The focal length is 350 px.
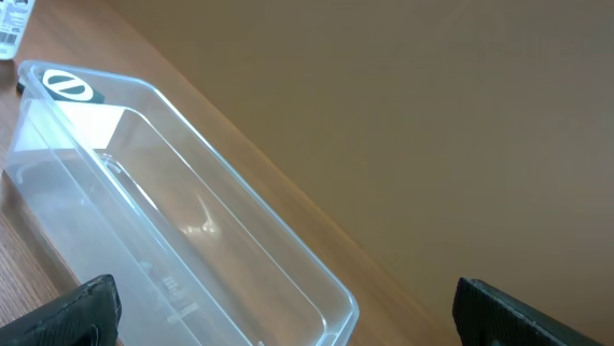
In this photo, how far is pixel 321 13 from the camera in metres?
0.601

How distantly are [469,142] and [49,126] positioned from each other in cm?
53.0

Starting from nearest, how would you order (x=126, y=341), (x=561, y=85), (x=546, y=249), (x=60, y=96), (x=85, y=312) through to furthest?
(x=85, y=312) → (x=126, y=341) → (x=60, y=96) → (x=561, y=85) → (x=546, y=249)

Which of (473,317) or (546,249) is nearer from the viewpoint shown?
(473,317)

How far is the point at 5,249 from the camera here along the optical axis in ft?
0.800

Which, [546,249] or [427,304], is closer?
[546,249]

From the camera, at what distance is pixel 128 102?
0.355 meters

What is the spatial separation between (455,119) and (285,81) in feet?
0.995

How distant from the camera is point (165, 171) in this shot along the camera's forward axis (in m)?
0.371

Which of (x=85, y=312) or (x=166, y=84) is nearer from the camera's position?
(x=85, y=312)

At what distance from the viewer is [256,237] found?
0.328 metres

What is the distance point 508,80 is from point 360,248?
357mm

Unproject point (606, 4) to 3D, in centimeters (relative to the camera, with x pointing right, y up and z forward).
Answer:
(37.7, 21.1, 44.4)

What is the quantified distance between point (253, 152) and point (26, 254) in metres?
0.442

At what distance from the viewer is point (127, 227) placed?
23.1 centimetres

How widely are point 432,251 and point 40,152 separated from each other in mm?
556

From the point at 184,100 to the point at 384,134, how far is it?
1.220 ft

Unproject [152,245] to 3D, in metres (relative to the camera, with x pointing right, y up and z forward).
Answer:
(-0.099, -0.046, 0.220)

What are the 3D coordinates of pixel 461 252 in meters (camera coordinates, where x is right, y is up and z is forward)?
(0.252, -0.130, 0.580)

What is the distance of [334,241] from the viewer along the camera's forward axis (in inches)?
23.25

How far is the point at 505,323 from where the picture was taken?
77 mm

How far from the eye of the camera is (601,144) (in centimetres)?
47.6

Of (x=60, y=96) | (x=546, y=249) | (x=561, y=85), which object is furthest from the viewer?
(x=546, y=249)
